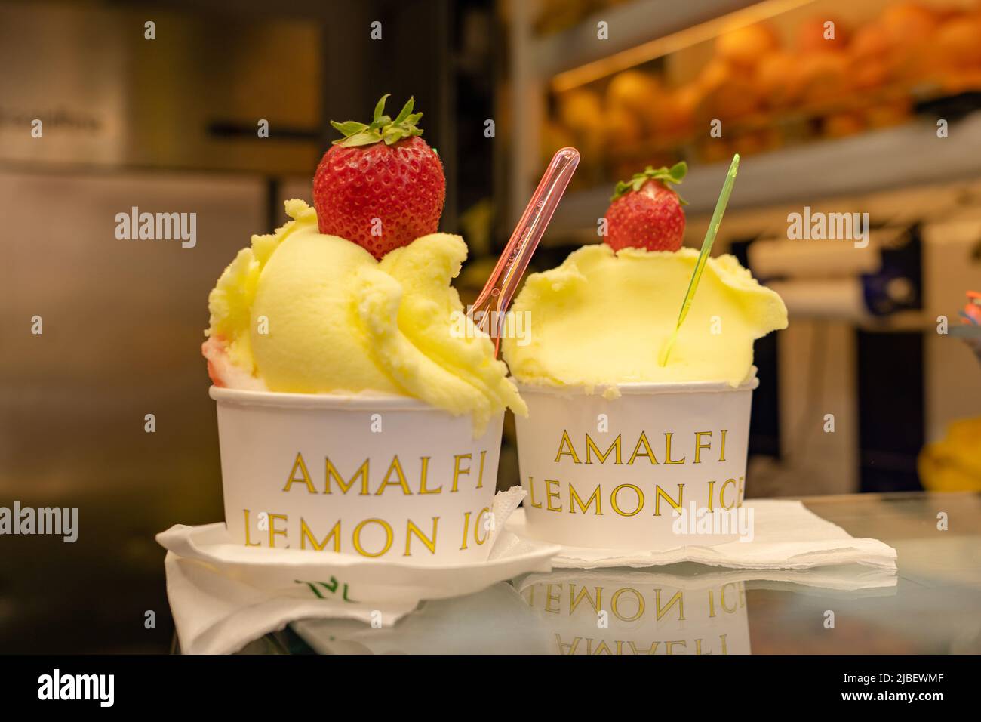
Prompt: Before I pick it up, is the small strawberry near (379,182) wider than 50 millimeters?
Response: No

Prompt: Measure the white paper cup near (357,476) for me, longest side. No need to be exact.
Response: Approximately 78 millimeters

Prompt: how long the scoop of yellow gelato near (353,323) is? No need to be exact.
Response: Approximately 87 millimeters

